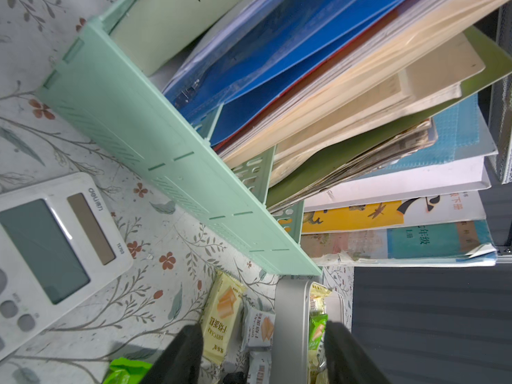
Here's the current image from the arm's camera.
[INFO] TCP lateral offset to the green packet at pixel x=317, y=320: right by 0.101 metres
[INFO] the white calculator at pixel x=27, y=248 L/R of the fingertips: left
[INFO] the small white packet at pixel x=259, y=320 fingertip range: 0.234 metres
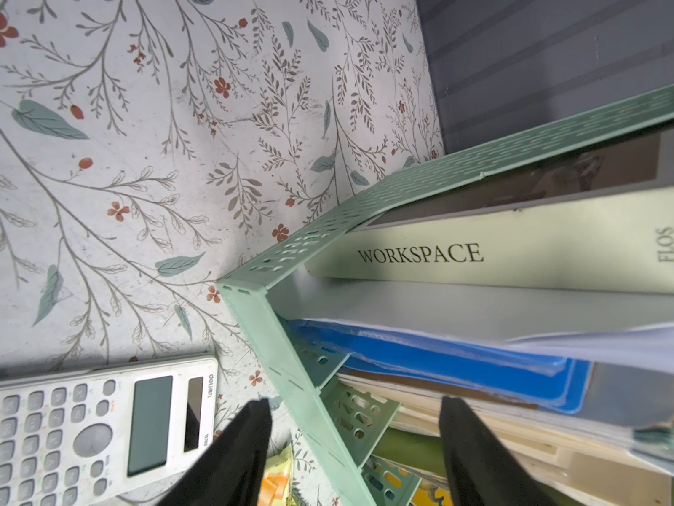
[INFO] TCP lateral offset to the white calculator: left by 0.172 metres
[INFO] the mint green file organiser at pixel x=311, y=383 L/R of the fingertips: left
